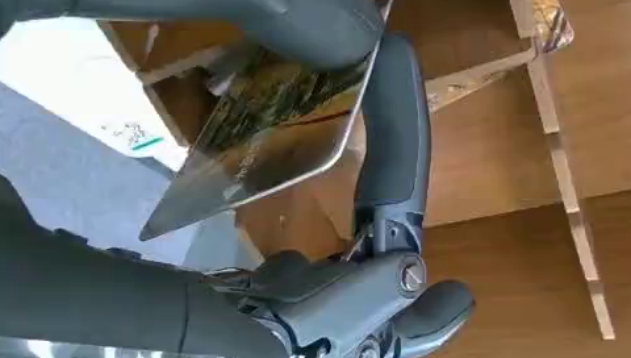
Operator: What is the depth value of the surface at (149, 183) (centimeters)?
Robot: The depth is 192.7 centimeters.
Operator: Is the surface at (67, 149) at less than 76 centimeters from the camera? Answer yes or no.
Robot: No
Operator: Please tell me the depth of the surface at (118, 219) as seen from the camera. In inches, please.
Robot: Roughly 85.8 inches from the viewpoint.
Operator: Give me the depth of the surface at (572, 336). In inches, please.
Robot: The surface at (572, 336) sits about 8.0 inches away.
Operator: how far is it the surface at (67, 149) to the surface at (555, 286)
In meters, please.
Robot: It's about 1.783 meters.
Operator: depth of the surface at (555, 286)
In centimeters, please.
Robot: Approximately 21.6 centimeters.
